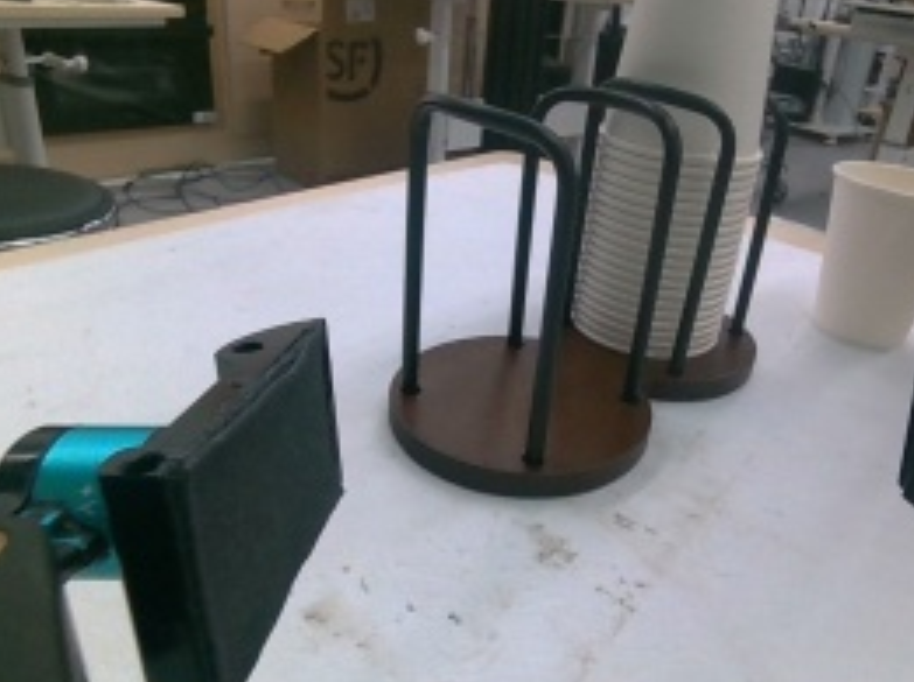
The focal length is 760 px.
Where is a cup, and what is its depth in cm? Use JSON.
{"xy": [901, 208], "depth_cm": 38.8}
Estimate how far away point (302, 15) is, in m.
2.824
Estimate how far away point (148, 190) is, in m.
2.489
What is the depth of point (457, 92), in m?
2.511
